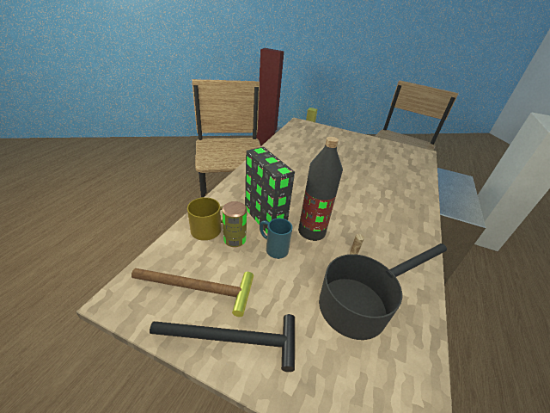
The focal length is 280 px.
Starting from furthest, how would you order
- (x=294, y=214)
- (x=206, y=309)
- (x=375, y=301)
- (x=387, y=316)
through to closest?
(x=294, y=214) > (x=375, y=301) > (x=206, y=309) > (x=387, y=316)

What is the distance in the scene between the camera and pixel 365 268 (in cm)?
71.7

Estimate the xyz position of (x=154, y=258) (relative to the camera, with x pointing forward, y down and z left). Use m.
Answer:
(0.759, 0.139, 0.323)

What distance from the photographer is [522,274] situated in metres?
1.853

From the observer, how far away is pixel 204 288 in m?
0.677

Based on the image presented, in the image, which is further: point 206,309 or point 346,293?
point 346,293

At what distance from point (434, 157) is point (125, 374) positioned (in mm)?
1712

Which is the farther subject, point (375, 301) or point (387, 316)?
point (375, 301)

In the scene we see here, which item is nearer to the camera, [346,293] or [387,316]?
[387,316]

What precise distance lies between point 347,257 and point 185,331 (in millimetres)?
405

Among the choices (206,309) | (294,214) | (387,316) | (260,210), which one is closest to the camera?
(387,316)

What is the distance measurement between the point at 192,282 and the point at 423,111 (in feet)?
7.213

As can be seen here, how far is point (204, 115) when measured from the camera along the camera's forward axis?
188.3 centimetres

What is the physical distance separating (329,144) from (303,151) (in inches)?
24.92

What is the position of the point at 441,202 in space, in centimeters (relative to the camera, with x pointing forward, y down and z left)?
(157.8, -2.2, -92.5)

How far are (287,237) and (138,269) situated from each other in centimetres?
37.9

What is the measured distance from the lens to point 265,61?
222.9 centimetres

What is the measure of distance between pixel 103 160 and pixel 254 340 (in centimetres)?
252.4

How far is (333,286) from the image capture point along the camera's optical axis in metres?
0.731

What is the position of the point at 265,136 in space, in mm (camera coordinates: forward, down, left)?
(2599, -642, 91)

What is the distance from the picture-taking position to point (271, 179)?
0.748 m

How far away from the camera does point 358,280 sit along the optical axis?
0.747 meters

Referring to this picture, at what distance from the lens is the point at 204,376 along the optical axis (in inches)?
21.49
